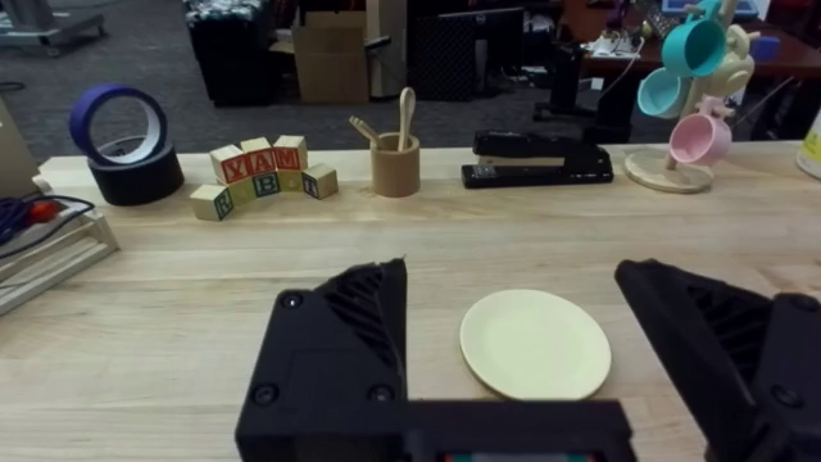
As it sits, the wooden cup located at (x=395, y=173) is 6 centimetres tall.
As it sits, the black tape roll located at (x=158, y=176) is 4 centimetres tall.
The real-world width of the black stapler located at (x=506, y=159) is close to 6 centimetres.
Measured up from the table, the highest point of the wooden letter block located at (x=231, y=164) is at 6 centimetres.
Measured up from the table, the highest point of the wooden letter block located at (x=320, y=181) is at 3 centimetres.
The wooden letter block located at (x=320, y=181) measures 4 centimetres across.
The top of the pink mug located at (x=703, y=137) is 10 centimetres above the table.
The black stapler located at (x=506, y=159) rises 6 centimetres from the table.
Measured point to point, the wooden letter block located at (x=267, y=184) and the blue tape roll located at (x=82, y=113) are 20 centimetres apart.
